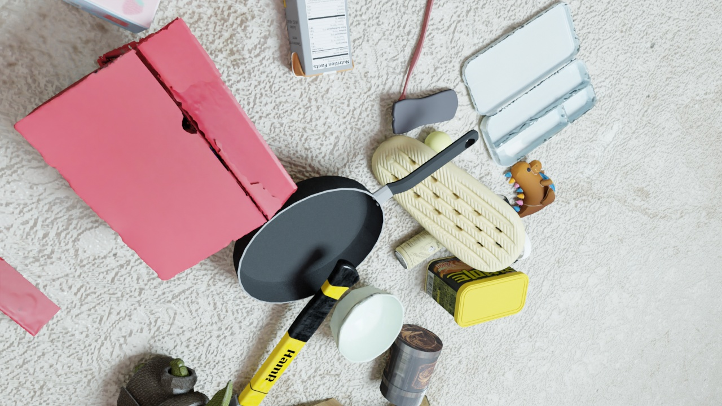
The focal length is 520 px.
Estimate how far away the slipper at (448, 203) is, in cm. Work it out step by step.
Opposite edges: (377, 147), (518, 259)
Real size across the view: about 25.9 cm
Size in the image = sqrt((518 - 377)^2 + (259 - 147)^2) = 180 px
Distance from the camera = focal length * real size / size in the image = 520 * 25.9 / 180 = 74.8 cm
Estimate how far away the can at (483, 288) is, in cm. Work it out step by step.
Opposite edges: (425, 284), (525, 303)
Real size across the view: about 16.3 cm
Size in the image = sqrt((525 - 425)^2 + (303 - 284)^2) = 102 px
Distance from the camera = focal length * real size / size in the image = 520 * 16.3 / 102 = 83.1 cm
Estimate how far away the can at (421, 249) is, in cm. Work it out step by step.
Opposite edges: (398, 261), (435, 238)
Real size across the view: about 6.6 cm
Size in the image = sqrt((435 - 398)^2 + (261 - 238)^2) = 44 px
Distance from the camera = focal length * real size / size in the image = 520 * 6.6 / 44 = 78.0 cm
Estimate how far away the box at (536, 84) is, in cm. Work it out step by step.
Opposite edges: (562, 2), (497, 164)
Real size across the view: about 26.7 cm
Size in the image = sqrt((562 - 497)^2 + (164 - 2)^2) = 175 px
Distance from the camera = focal length * real size / size in the image = 520 * 26.7 / 175 = 79.3 cm
